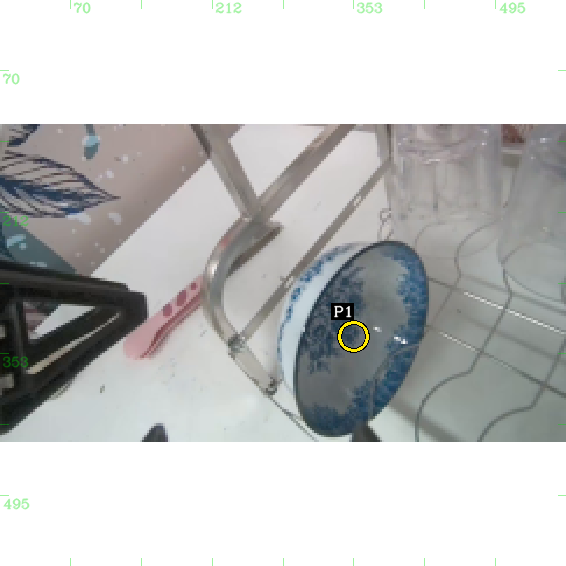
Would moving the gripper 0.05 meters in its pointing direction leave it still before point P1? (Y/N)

Y

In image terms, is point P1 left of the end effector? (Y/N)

N

